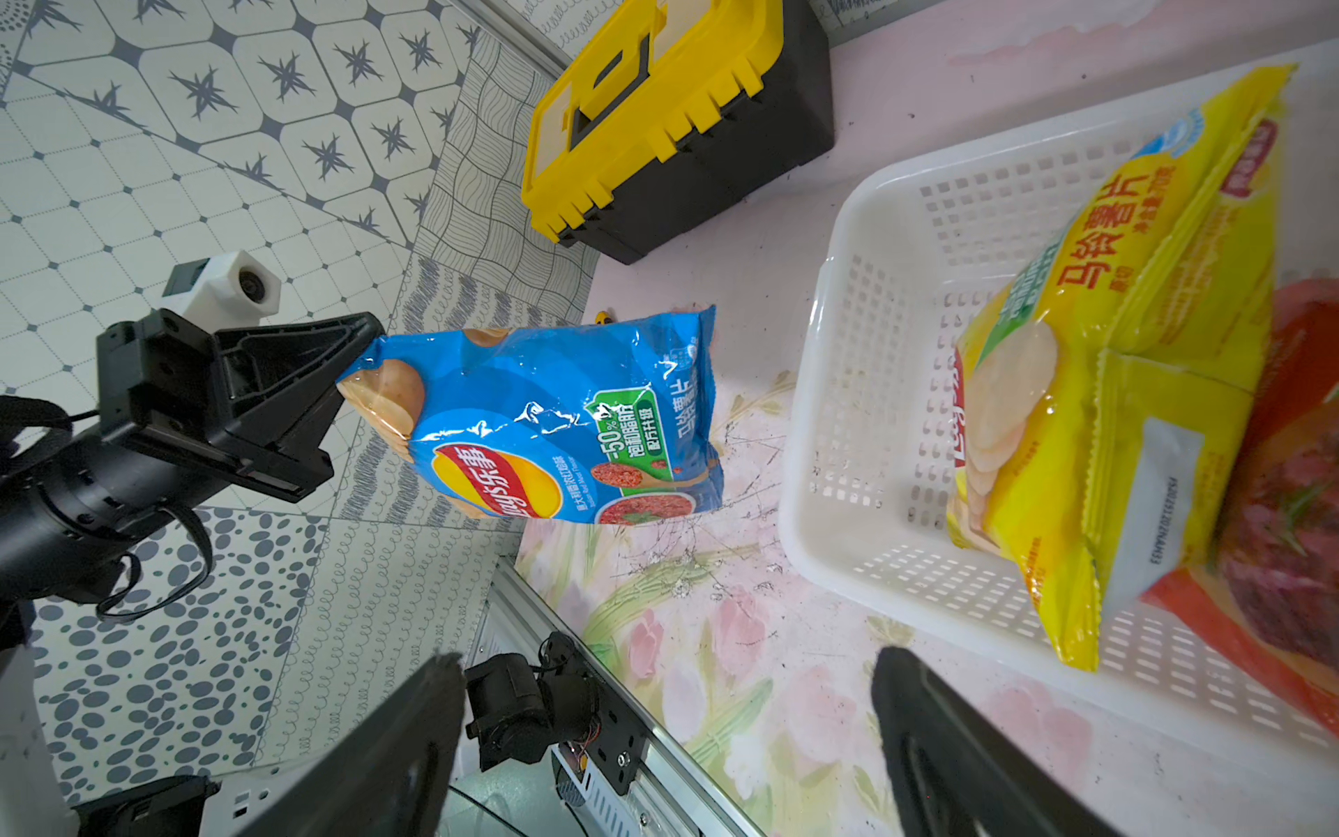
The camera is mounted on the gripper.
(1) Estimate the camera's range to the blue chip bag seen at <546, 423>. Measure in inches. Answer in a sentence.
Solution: From where the picture was taken, the blue chip bag seen at <546, 423> is about 9.2 in away.
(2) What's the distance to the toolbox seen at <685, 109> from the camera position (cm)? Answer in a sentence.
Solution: The toolbox seen at <685, 109> is at a depth of 42.4 cm.
